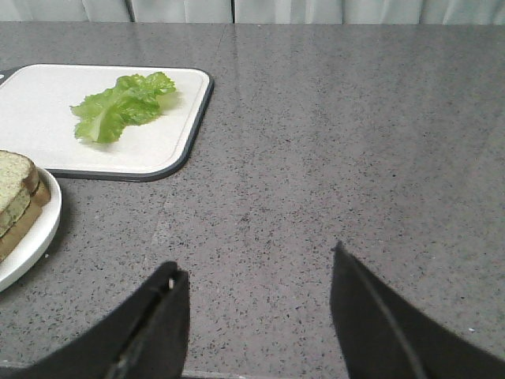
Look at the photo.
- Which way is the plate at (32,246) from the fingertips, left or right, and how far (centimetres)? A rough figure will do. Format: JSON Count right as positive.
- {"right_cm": -20}
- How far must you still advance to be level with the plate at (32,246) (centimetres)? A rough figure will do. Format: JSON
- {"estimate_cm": 21}
